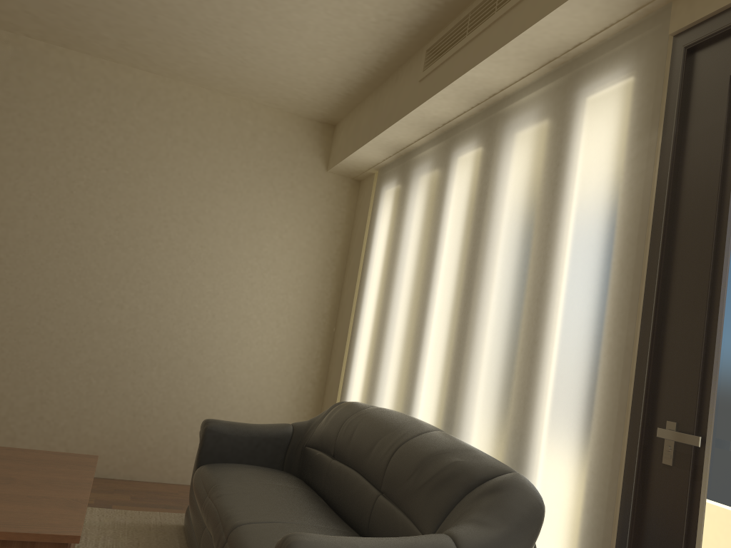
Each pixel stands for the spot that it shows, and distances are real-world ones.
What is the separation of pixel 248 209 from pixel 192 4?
5.59 ft

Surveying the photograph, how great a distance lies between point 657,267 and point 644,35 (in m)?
0.90

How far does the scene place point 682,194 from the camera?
2.08m

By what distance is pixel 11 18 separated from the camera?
4.26 m

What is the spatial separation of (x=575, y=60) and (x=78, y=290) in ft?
11.9

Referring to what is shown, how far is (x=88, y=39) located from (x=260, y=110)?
132 centimetres

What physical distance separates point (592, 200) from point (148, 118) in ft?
11.7

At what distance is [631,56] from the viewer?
2387 millimetres

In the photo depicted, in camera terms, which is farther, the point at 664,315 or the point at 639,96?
the point at 639,96

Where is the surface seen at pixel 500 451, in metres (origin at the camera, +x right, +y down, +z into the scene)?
(0.57, 0.75, 2.67)

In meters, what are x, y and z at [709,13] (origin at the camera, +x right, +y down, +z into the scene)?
(1.12, -0.85, 2.07)

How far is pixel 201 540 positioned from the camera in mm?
3033

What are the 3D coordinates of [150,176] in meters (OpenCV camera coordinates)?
(-1.61, -0.73, 4.76)

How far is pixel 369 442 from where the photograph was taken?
296 cm

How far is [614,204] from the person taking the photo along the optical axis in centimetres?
231

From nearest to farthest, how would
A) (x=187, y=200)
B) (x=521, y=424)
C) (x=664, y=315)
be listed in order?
(x=664, y=315), (x=521, y=424), (x=187, y=200)

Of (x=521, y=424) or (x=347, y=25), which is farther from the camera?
(x=347, y=25)

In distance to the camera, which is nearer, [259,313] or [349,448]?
[349,448]

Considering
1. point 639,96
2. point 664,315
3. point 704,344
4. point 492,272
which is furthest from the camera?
point 492,272

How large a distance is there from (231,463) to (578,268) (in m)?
2.26

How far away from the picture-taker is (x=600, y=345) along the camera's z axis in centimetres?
224

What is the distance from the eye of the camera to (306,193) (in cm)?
518

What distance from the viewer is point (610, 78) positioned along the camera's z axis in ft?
8.12
